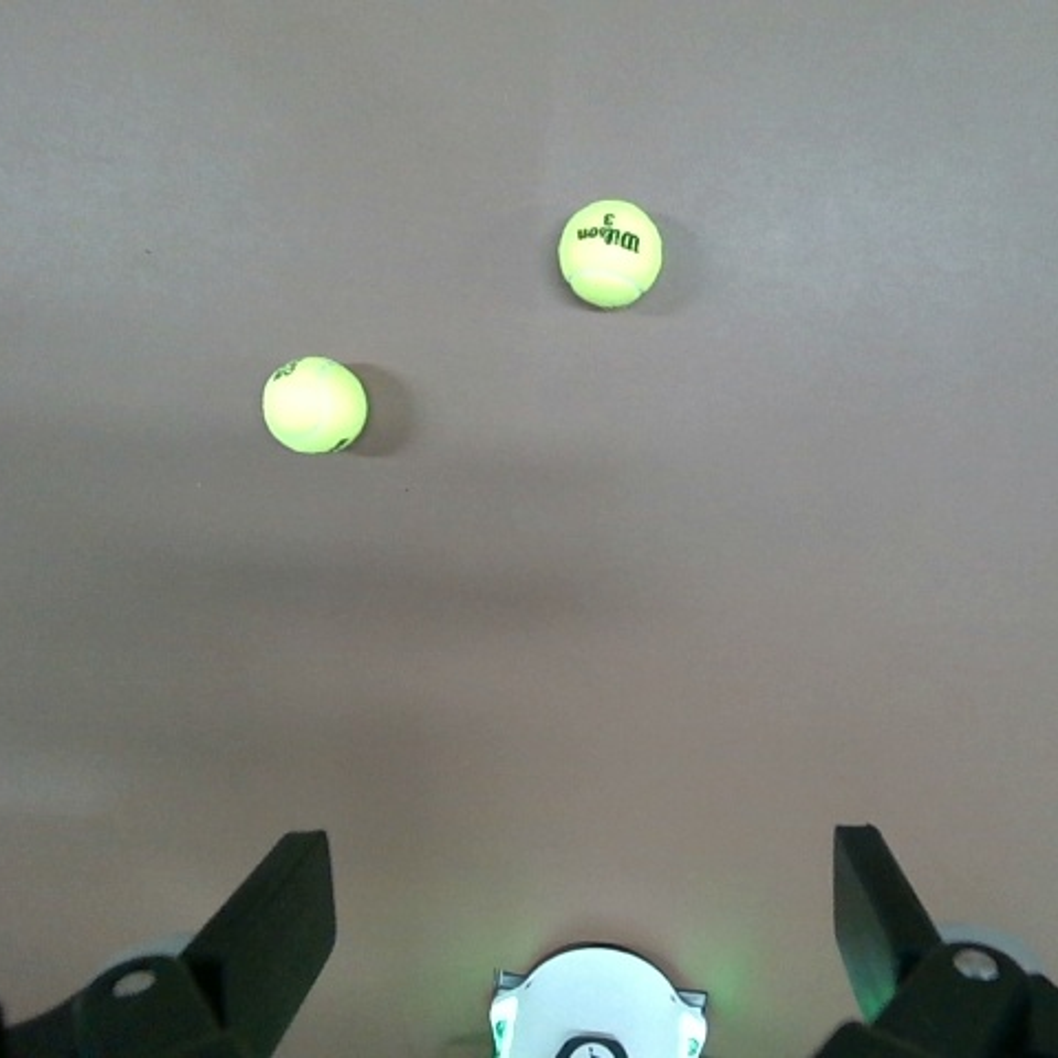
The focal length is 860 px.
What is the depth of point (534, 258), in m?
0.601
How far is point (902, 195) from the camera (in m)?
0.584
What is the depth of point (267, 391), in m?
0.576
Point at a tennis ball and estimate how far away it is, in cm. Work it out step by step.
Position in the image: (607, 252)
Edge pixels: (609, 201), (609, 307)
Span in the image = 307 - 201 = 106 px
Actual span ≈ 6.6 cm
Distance from the camera = focal length · actual span / span in the image = 860 · 6.6 / 106 = 53.5 cm
